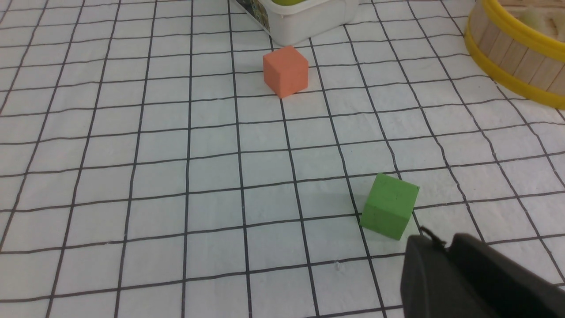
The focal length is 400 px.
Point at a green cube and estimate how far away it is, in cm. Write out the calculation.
Location: (389, 212)
Endpoints: (379, 233), (399, 179)
Apparent size = sqrt((399 - 379)**2 + (233 - 179)**2) = 58 px
Real size ~ 4.7 cm
Depth = focal length * real size / apparent size = 400 * 4.7 / 58 = 32.4 cm
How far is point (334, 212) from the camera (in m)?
0.341
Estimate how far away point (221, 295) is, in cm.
29.5
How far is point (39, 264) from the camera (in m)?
0.309
